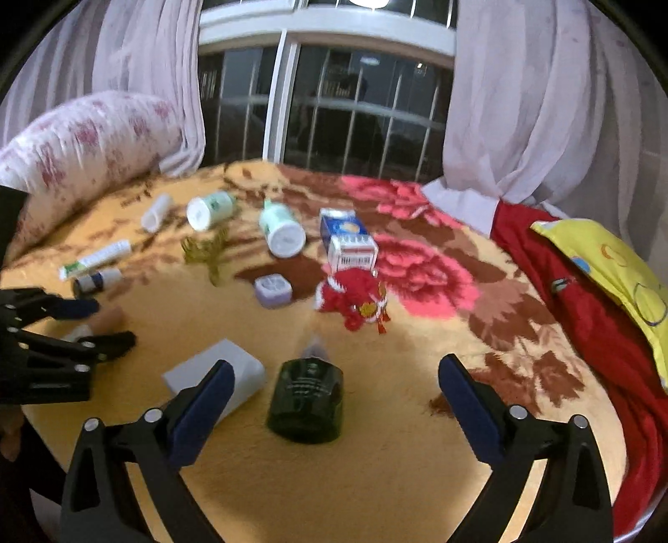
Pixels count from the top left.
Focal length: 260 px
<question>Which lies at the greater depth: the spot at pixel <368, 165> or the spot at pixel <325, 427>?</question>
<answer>spot at pixel <368, 165></answer>
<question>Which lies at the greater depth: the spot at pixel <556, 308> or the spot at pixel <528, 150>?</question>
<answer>spot at pixel <528, 150></answer>
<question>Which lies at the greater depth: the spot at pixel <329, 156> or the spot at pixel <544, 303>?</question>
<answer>spot at pixel <329, 156></answer>
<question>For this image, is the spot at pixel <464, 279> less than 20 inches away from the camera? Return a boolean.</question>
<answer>true</answer>
